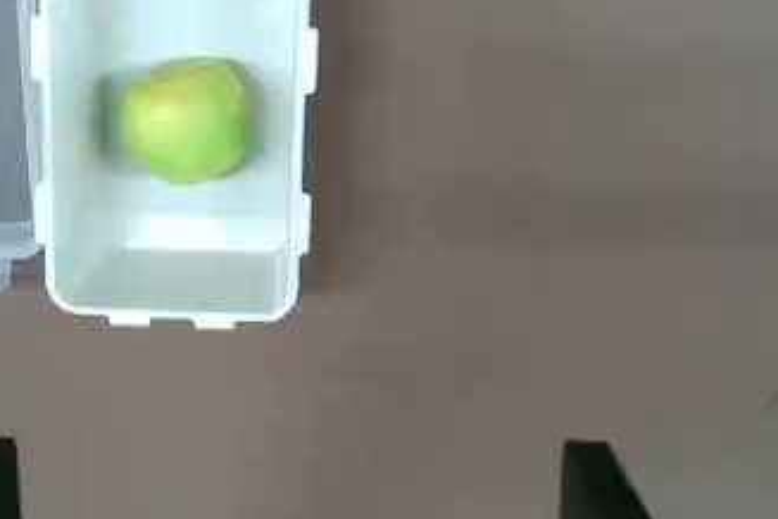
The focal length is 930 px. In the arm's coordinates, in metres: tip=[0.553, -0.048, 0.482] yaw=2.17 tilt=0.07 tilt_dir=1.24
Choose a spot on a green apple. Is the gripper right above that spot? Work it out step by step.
Green apple: at (184, 117)
Where the gripper would land: (316, 104)
Offset right in the picture ≈ -0.075 m
Offset up in the picture ≈ 0.006 m
Picture right, in the arm's axes = (cos(yaw), sin(yaw)) = (cos(2.17), sin(2.17)) = (-0.564, 0.826)
Picture up, in the arm's axes = (-sin(yaw), cos(yaw)) = (-0.826, -0.564)
Move = offset right · picture right + offset up · picture up = -0.075 · (-0.564, 0.826) + 0.006 · (-0.826, -0.564) = (0.037, -0.065) m
Target = tip + move = (0.553, -0.048) + (0.037, -0.065) = (0.590, -0.113) m
Length of the move = √(0.037² + (-0.065)²) = 0.075 m
Lined up (within 0.02 m)? 0.075 ≥ 0.02, so no
